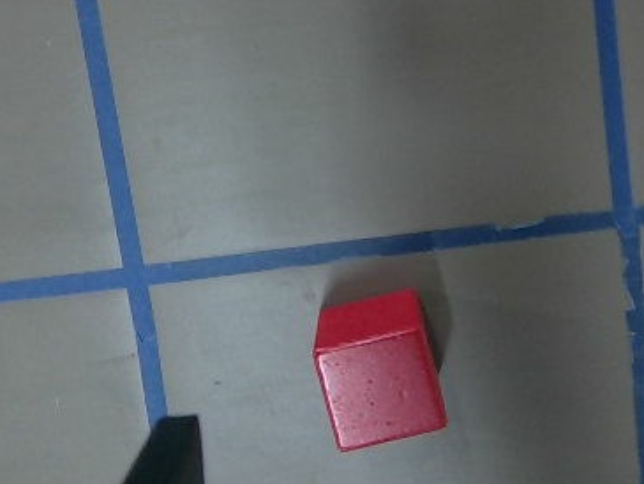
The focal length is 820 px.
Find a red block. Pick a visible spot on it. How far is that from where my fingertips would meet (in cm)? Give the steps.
Where the fingertips would meet: pixel (445, 429), depth ~ 16.0 cm
Red block: pixel (374, 366), depth ~ 35.3 cm
Ahead = object depth - fingertip depth = 35.3 - 16.0 = 19.3 cm
Right of the fingertips ~ -1.6 cm
Down from the fingertips ~ 4.2 cm
Distance = sqrt(ahead**2 + right**2 + down**2) = sqrt(19.3**2 + (-1.6)**2 + 4.2**2) = 19.8 cm
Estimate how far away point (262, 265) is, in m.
0.399
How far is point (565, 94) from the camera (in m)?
0.390
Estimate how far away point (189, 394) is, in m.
0.407
